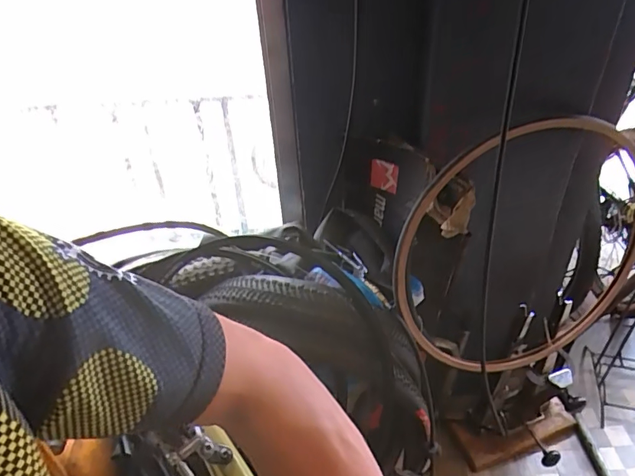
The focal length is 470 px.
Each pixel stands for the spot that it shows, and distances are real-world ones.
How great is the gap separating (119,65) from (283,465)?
1081 millimetres

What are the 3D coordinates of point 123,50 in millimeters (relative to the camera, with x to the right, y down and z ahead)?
(-452, -439, 1138)

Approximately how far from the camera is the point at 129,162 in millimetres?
1320

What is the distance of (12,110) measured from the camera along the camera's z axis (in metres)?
1.266

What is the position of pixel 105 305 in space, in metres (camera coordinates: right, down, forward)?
(-0.116, 0.037, 0.268)

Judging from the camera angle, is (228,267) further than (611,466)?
No

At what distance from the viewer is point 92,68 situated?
1173 mm

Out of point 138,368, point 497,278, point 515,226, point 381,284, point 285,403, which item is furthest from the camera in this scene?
point 497,278

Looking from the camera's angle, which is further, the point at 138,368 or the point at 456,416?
the point at 456,416

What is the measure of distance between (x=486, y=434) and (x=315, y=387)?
116.0cm

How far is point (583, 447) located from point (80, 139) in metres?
1.646

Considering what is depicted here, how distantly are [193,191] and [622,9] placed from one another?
41.15 inches

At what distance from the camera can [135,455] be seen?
112.3 cm

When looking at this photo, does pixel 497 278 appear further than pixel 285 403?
Yes

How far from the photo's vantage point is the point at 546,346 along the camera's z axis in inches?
46.10

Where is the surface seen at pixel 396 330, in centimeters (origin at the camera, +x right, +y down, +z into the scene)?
(16.8, 19.5, 98.7)

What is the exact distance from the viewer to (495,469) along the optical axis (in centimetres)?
131.0

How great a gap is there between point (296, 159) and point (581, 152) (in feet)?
2.154

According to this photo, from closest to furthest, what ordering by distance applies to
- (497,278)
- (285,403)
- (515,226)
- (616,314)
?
(285,403)
(515,226)
(497,278)
(616,314)

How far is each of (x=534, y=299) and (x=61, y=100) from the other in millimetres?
1412

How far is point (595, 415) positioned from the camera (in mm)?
1399

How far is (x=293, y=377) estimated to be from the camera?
361 mm

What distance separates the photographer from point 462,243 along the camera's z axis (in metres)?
1.044
